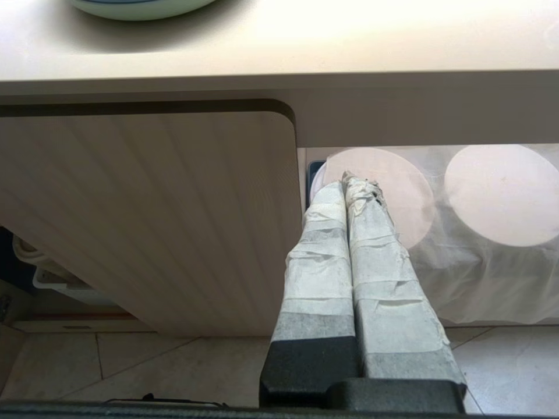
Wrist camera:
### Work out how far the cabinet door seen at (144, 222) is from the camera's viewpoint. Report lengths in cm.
About 50 centimetres

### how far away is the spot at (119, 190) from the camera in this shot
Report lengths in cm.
About 43 centimetres

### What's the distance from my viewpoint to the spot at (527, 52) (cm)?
About 28 centimetres

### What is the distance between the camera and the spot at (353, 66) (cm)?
About 29 centimetres

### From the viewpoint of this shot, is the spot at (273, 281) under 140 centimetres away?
Yes

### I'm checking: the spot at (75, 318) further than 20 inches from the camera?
Yes

